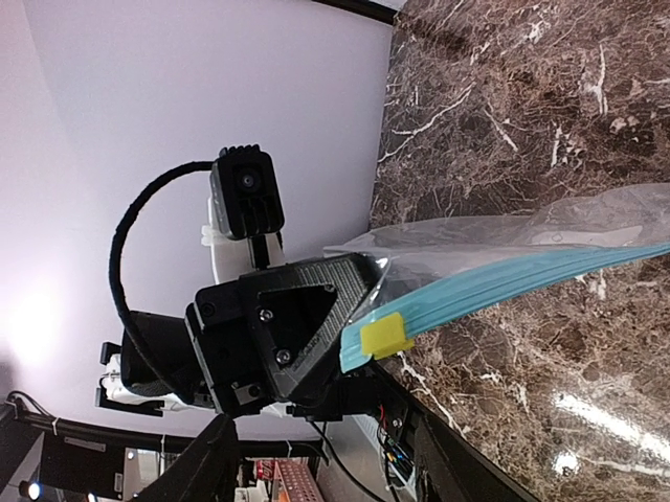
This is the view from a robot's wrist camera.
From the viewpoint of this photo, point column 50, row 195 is 55.6cm away.
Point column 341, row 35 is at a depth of 68.6cm.
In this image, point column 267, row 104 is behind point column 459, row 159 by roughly 23.3cm.
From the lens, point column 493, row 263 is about 9.1cm away.
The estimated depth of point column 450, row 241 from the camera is 41.6cm.
